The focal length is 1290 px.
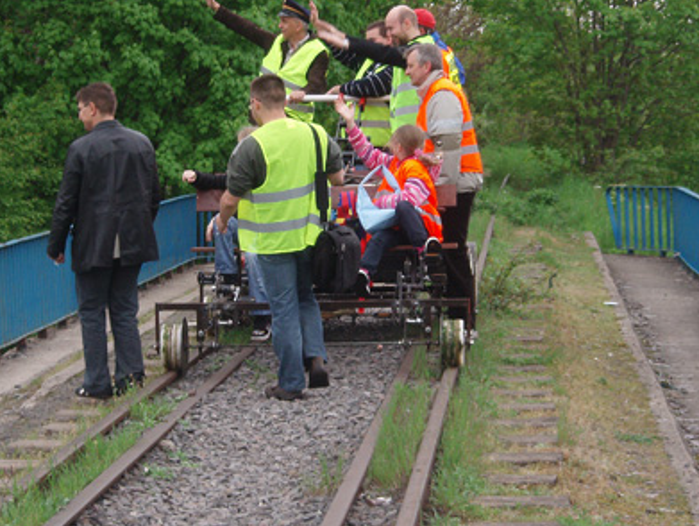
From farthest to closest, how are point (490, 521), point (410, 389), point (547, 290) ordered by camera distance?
1. point (547, 290)
2. point (410, 389)
3. point (490, 521)

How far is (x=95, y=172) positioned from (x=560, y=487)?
4.28 meters

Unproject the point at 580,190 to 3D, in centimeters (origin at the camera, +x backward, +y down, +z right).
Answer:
(-2905, -163, 520)

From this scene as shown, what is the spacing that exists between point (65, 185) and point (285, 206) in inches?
68.8

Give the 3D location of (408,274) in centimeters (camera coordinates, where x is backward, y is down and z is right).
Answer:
(-1064, 10, 49)

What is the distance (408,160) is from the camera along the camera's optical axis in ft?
34.2

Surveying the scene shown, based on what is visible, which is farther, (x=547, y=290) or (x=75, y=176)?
(x=547, y=290)

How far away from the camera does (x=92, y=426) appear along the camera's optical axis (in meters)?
8.67

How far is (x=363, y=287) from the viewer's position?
35.2ft

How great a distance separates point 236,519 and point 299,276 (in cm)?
290

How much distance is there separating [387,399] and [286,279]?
1139 millimetres

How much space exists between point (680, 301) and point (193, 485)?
11420mm

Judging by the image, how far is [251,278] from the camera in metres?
10.8

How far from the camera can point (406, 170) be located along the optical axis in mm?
10452

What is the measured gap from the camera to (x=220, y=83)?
797 inches

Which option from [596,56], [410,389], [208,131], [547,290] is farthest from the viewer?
[596,56]

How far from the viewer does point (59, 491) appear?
724 centimetres

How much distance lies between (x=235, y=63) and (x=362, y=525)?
14607mm

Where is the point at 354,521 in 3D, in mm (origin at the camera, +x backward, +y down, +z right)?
(-6930, 1383, 28)

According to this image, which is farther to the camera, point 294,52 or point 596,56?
point 596,56

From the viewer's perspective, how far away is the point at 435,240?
10.6 metres

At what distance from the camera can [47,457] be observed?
8.27m
